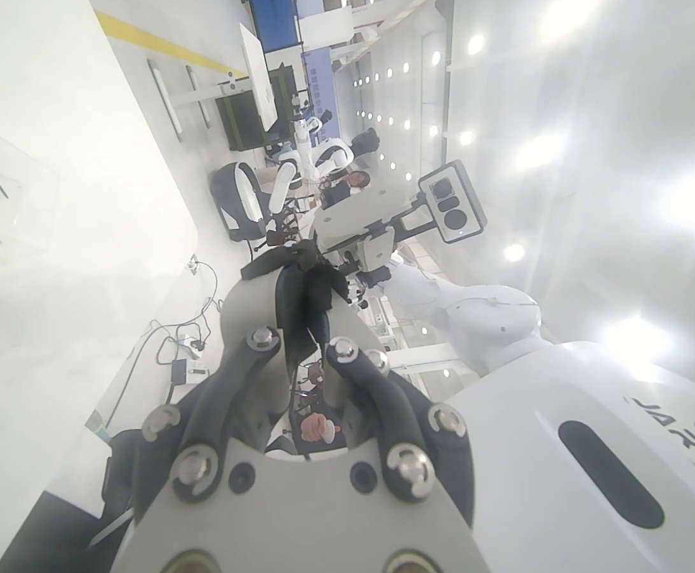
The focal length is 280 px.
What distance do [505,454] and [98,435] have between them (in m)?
0.862

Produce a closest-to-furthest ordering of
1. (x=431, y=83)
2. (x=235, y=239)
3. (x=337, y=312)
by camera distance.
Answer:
(x=337, y=312), (x=235, y=239), (x=431, y=83)

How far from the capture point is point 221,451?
0.206 feet

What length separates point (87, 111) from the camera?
1.140ft

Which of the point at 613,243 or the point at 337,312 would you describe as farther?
the point at 613,243

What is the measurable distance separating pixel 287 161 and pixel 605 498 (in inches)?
101.42

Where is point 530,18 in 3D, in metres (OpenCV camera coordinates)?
(2.204, -3.310, 3.691)

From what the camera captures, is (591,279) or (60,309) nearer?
(60,309)

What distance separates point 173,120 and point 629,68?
4237 millimetres

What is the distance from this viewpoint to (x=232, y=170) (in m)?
2.195

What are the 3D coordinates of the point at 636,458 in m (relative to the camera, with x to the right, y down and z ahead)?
(0.202, 0.122, 0.238)

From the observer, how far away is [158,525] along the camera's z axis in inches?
1.97

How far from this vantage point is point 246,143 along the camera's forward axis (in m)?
2.870

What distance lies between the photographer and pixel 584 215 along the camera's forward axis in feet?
12.354

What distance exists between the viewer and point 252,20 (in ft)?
14.874

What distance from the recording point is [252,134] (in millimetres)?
2813

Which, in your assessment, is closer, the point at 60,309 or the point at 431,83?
the point at 60,309

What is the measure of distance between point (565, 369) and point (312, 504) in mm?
335

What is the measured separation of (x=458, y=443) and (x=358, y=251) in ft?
0.402

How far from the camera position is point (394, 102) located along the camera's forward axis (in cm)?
624.4

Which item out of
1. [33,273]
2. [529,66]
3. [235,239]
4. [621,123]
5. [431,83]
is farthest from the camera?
[431,83]

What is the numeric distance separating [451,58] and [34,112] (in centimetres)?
619.8

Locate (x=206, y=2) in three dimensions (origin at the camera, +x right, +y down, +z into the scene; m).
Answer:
(-1.551, -3.121, 2.792)
